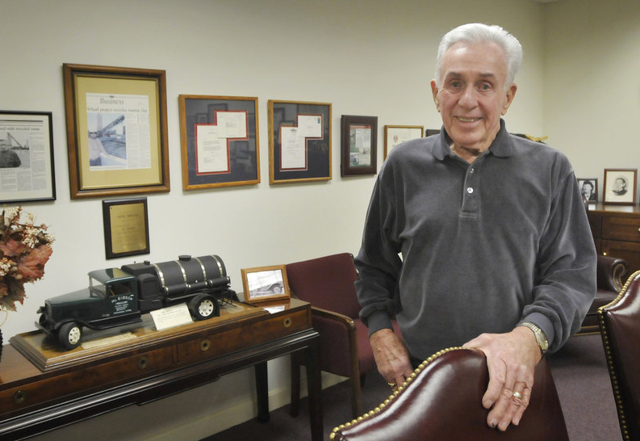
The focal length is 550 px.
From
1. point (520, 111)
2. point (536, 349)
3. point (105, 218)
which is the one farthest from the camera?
point (520, 111)

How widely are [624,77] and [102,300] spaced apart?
15.4 ft

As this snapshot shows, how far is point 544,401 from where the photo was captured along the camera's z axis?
3.87 feet

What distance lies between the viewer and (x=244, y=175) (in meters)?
3.12

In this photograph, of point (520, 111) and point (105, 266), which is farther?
point (520, 111)

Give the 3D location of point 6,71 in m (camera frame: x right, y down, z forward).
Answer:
(-1.32, -0.63, 2.30)

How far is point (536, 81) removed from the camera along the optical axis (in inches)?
207

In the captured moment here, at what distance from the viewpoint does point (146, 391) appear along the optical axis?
7.19 feet

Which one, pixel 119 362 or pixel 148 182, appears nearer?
pixel 119 362

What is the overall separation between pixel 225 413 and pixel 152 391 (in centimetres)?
97

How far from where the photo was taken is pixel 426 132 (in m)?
4.17

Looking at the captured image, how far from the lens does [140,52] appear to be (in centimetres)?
267

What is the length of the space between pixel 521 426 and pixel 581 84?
477 centimetres

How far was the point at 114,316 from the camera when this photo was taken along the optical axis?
2.21 meters

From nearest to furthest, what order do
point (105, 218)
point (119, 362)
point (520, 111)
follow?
point (119, 362), point (105, 218), point (520, 111)

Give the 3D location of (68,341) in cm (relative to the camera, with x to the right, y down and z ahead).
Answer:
(-93, 45, 202)

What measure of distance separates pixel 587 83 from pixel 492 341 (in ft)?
15.4

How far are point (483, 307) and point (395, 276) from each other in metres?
0.34

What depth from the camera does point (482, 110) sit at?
137 cm

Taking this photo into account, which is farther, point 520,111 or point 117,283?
point 520,111

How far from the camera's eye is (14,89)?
7.64ft

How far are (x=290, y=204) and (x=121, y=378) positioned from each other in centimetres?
155

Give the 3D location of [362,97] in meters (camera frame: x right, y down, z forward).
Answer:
(0.29, -0.83, 3.68)
